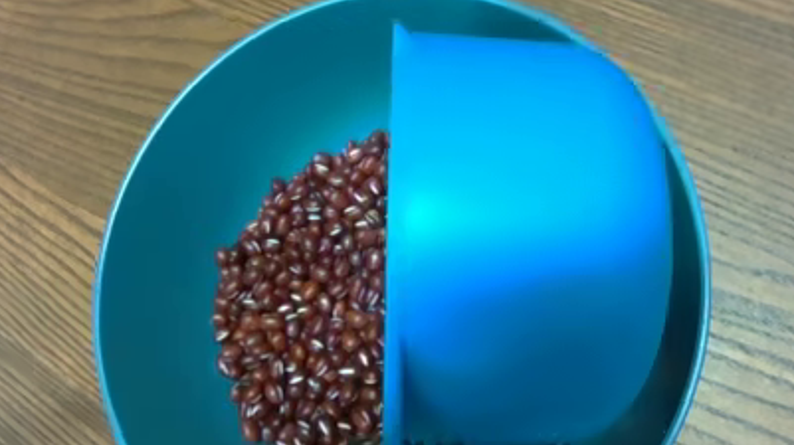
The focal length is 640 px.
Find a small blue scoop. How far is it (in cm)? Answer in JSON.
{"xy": [527, 218], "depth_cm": 10.1}
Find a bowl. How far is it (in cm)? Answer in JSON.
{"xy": [290, 95], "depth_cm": 21.5}
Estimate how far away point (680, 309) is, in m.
0.158
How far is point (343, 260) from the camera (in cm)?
22.5
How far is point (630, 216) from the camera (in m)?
0.104
